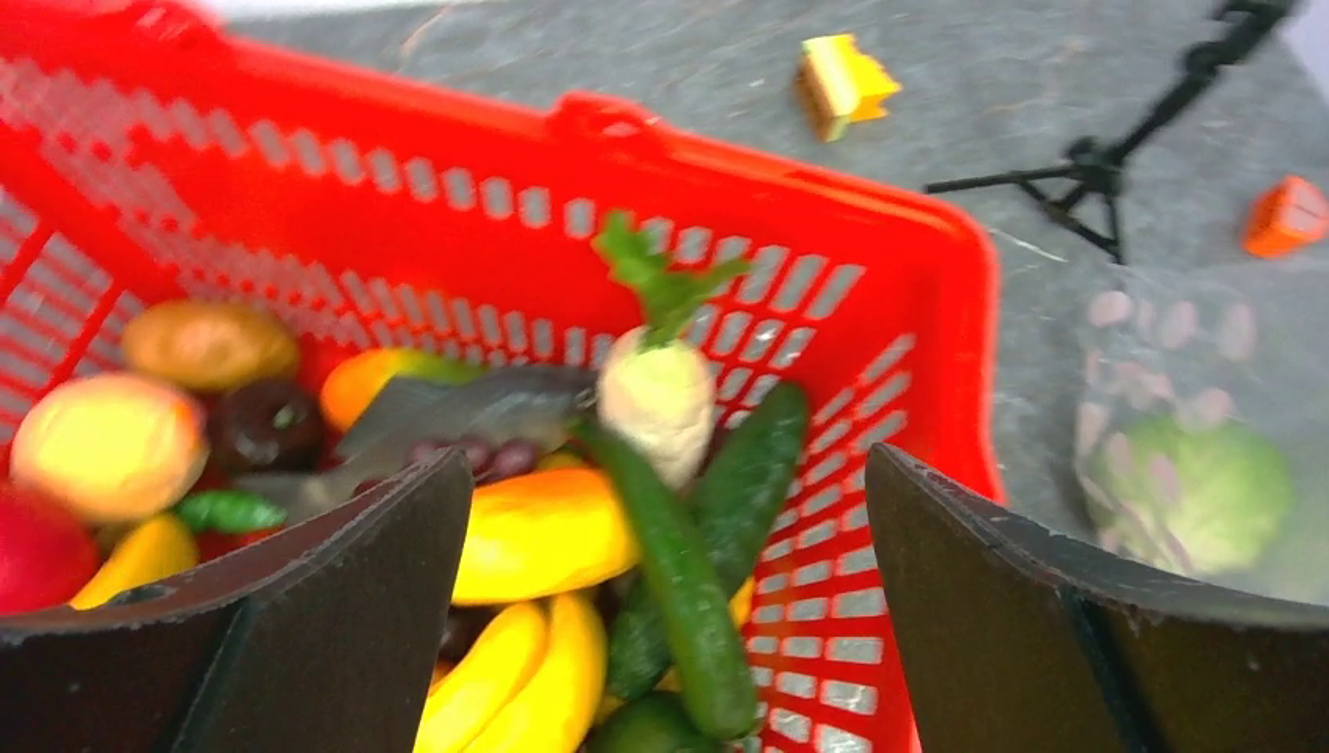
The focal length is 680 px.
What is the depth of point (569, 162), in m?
0.243
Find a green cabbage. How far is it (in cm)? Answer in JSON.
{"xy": [1193, 498], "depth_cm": 46.6}
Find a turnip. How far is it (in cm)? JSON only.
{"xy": [657, 383], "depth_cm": 29.8}
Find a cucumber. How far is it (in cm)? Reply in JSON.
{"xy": [680, 579], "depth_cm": 27.8}
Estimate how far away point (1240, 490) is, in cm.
47.3
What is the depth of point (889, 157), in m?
0.552
